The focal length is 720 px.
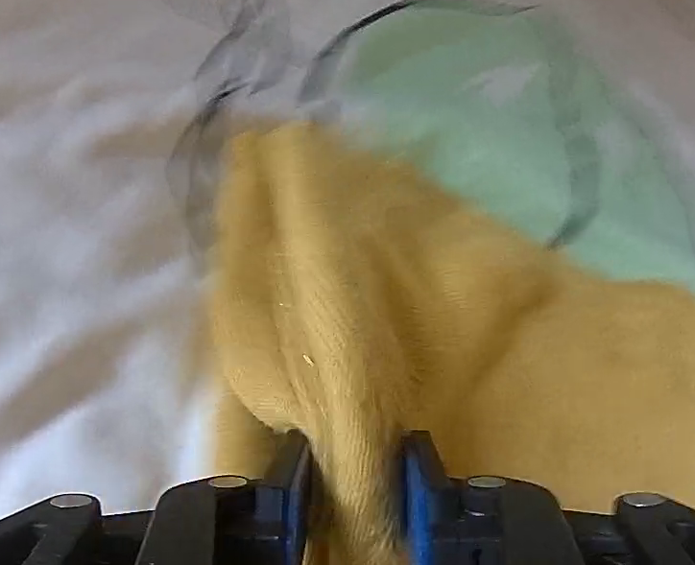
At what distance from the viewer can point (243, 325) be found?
0.575 ft

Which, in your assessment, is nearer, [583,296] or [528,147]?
[583,296]

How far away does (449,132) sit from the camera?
0.29 m

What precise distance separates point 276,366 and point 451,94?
0.623 ft

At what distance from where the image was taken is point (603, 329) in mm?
230

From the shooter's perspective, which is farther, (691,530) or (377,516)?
(377,516)

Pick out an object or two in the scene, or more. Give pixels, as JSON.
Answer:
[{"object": "small yellow knit garment", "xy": [464, 338]}]

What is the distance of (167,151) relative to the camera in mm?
210

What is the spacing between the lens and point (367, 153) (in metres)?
0.25

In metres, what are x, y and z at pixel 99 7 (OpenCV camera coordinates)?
(-0.085, -0.095, 0.224)

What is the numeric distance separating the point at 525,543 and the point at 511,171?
23.1 cm

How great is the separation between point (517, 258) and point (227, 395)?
0.11m

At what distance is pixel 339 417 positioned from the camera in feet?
0.46

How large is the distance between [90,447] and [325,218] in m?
0.09

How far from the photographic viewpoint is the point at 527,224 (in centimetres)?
28.8

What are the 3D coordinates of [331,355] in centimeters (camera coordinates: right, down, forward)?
(-0.3, 1.5, 14.9)

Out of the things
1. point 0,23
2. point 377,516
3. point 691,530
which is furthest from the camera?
point 0,23

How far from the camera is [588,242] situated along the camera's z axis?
30.2 cm
